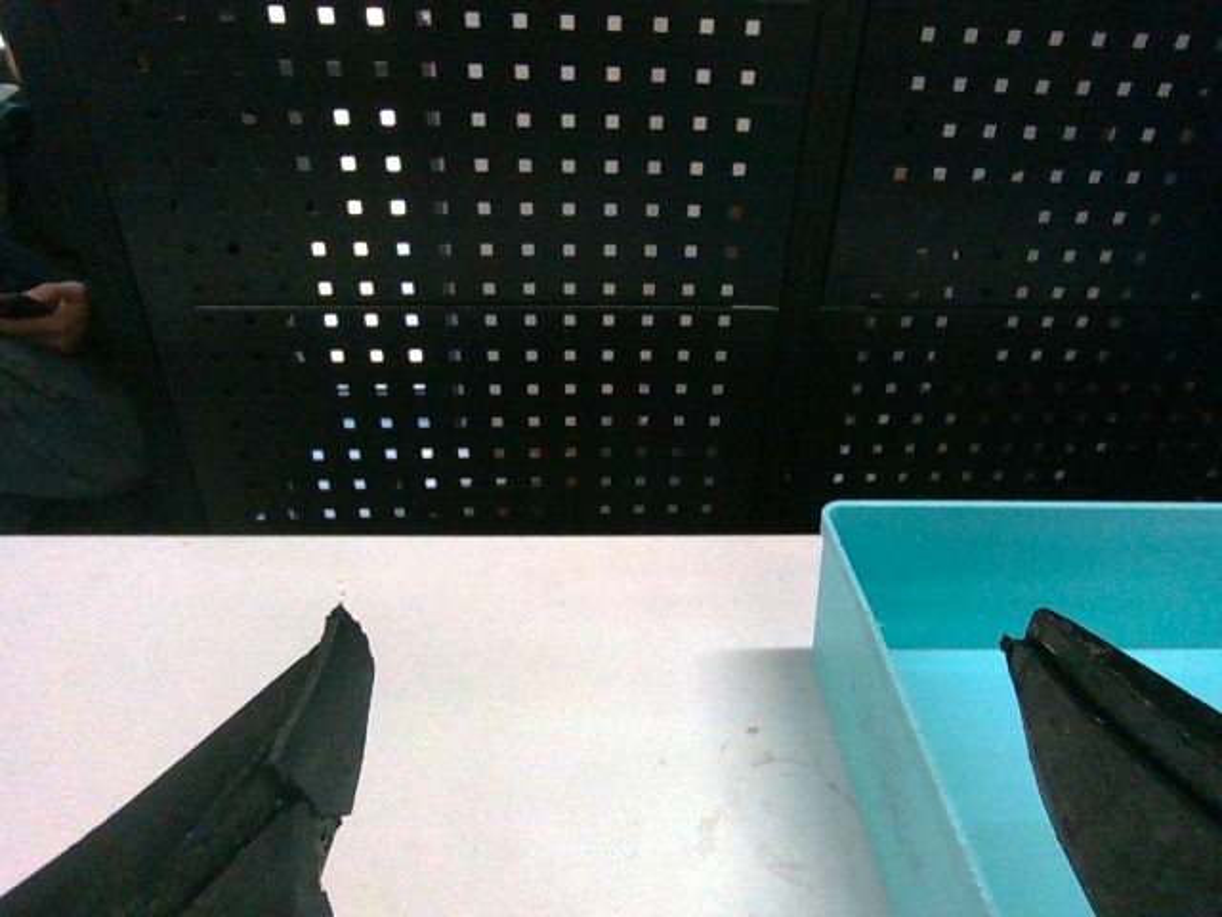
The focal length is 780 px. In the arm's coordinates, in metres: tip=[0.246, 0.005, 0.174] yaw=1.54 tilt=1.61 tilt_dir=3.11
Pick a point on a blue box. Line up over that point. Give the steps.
Blue box: at (923, 803)
Going straight down, the gripper lands: below the picture
Error right in the picture ≈ 0.099 m
Error up in the picture ≈ 0.106 m
Picture right, in the arm's axes = (cos(yaw), sin(yaw)) = (cos(1.54), sin(1.54)) = (0.031, 1.000)
Picture up, in the arm's axes = (-sin(yaw), cos(yaw)) = (-1.000, 0.031)
Move = error right × picture right + error up × picture up = 0.099 × (0.031, 1.000) + 0.106 × (-1.000, 0.031) = (-0.103, 0.102) m
Goal = tip + move = (0.246, 0.005) + (-0.103, 0.102) = (0.143, 0.107) m
Distance to move = √((-0.103)² + 0.102²) = 0.145 m
Lined up to begin with (within 0.02 m)? 0.145 ≥ 0.02, so no
